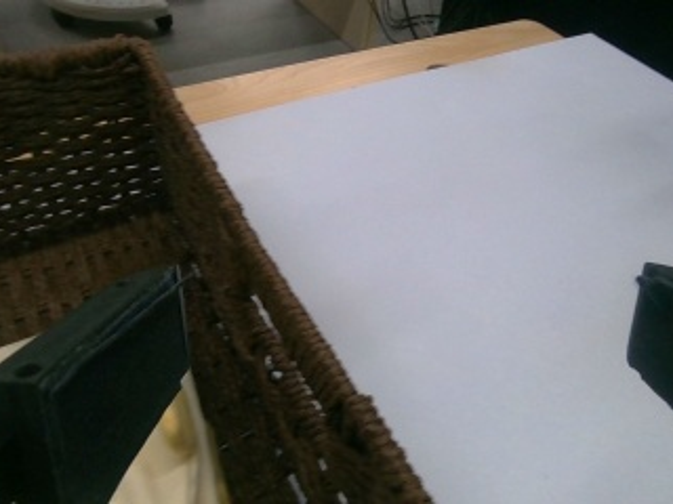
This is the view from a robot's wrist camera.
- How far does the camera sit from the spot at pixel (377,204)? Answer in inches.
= 14.2
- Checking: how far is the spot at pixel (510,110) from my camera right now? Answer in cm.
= 47.2
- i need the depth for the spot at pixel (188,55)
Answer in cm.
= 167.4
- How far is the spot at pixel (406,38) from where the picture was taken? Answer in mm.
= 1931
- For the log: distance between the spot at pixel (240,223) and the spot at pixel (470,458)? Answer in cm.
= 17.3
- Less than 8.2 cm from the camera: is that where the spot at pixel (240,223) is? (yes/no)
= no
